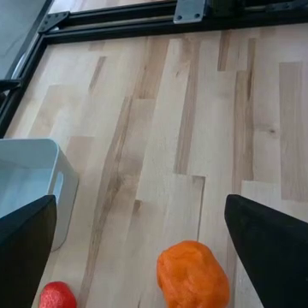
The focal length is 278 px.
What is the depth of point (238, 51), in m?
0.443
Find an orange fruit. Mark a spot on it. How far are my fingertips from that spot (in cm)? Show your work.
Where the fingertips would meet: at (142, 205), depth ≈ 11.0 cm
Orange fruit: at (192, 274), depth ≈ 25.6 cm
Ahead = object depth - fingertip depth = 25.6 - 11.0 = 14.6 cm
Right of the fingertips ≈ 5.9 cm
Down from the fingertips ≈ 9.0 cm
Distance = √(ahead² + right² + down²) = √(14.6² + 5.9² + 9.0²) = 18.1 cm
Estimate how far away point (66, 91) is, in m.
0.518
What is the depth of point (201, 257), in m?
0.263
